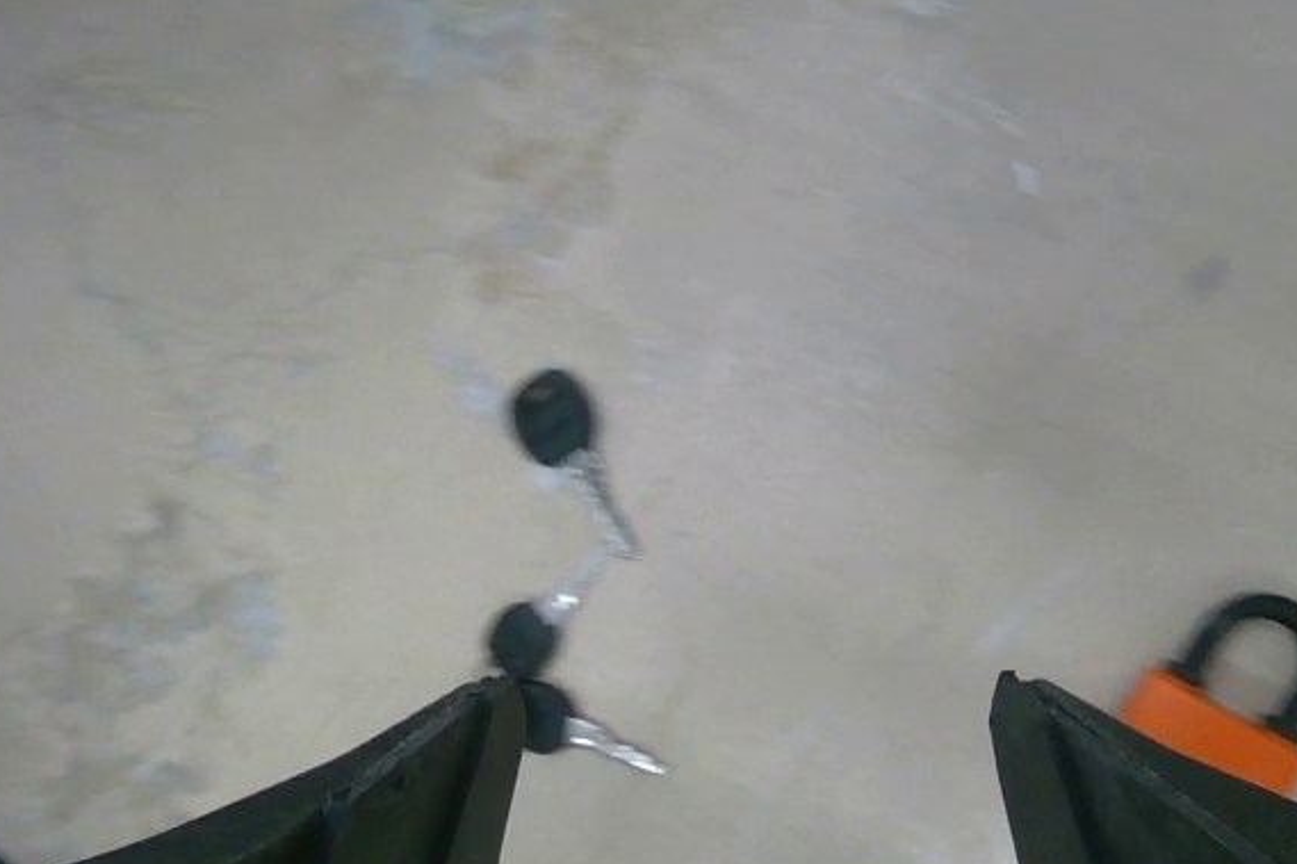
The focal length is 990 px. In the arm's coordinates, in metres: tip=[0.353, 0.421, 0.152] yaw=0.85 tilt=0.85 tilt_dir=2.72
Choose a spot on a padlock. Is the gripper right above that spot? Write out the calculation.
Padlock: at (1172, 710)
Where the gripper would land: (919, 589)
Gap right in the picture ≈ 0.065 m
Gap up in the picture ≈ -0.025 m
Picture right, in the arm's axes = (cos(yaw), sin(yaw)) = (cos(0.85), sin(0.85)) = (0.660, 0.751)
Picture up, in the arm's axes = (-sin(yaw), cos(yaw)) = (-0.751, 0.660)
Move = gap right * picture right + gap up * picture up = 0.065 * (0.660, 0.751) + (-0.025) * (-0.751, 0.660) = (0.062, 0.032) m
Goal = tip + move = (0.353, 0.421) + (0.062, 0.032) = (0.415, 0.453) m
Length of the move = sqrt(0.062^2 + 0.032^2) = 0.070 m
Lined up (within 0.02 m)? 0.070 >= 0.02, so no
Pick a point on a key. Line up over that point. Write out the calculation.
Key: at (555, 418)
Where the gripper would land: (919, 589)
Gap right in the picture ≈ -0.110 m
Gap up in the picture ≈ 0.050 m
Picture right, in the arm's axes = (cos(yaw), sin(yaw)) = (cos(0.85), sin(0.85)) = (0.660, 0.751)
Picture up, in the arm's axes = (-sin(yaw), cos(yaw)) = (-0.751, 0.660)
Move = gap right * picture right + gap up * picture up = -0.110 * (0.660, 0.751) + 0.050 * (-0.751, 0.660) = (-0.110, -0.050) m
Goal = tip + move = (0.353, 0.421) + (-0.110, -0.050) = (0.243, 0.371) m
Length of the move = sqrt((-0.110)^2 + (-0.050)^2) = 0.121 m
Lined up already (within 0.02 m)? 0.121 >= 0.02, so no
